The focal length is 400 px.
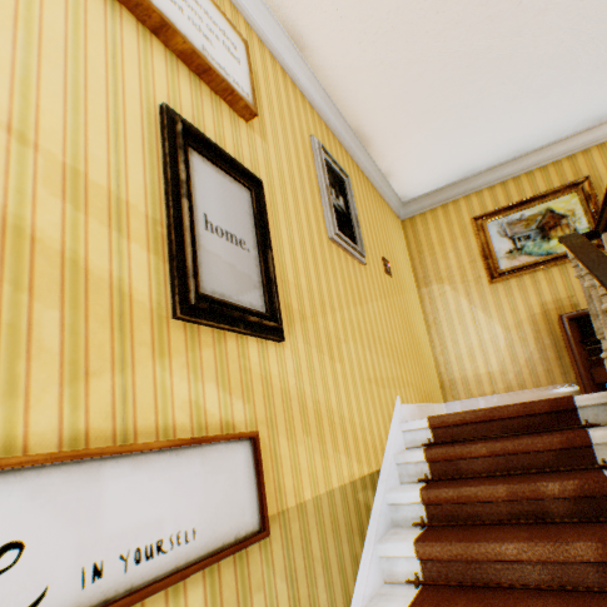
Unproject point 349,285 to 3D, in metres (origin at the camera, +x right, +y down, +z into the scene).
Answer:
(0.39, -0.14, 3.42)

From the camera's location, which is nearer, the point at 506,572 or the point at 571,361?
the point at 506,572

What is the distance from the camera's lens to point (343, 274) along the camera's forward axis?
3.36m

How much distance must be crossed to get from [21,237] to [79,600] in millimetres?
964

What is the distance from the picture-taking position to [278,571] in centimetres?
162

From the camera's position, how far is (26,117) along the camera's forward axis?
1254 millimetres

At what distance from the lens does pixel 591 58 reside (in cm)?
420

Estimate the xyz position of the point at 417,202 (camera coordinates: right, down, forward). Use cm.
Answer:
(170, -151, 615)

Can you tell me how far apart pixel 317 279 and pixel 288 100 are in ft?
5.23

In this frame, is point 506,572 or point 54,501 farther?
point 506,572

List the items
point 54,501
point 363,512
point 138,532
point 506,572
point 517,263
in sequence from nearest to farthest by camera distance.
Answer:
point 54,501 → point 138,532 → point 506,572 → point 363,512 → point 517,263

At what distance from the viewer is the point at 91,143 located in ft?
4.74

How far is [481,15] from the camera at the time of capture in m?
3.58

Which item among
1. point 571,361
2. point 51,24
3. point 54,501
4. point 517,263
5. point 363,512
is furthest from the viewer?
point 517,263

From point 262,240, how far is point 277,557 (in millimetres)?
1551

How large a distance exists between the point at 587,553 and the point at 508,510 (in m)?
0.53

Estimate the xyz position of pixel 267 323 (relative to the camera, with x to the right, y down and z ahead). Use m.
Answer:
(-0.18, 0.10, 1.99)

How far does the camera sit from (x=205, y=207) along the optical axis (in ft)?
6.24

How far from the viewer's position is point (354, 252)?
3688 mm

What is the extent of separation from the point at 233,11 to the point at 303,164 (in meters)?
1.10

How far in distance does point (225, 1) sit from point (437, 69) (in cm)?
219

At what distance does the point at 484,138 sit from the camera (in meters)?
5.12

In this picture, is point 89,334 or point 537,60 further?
point 537,60
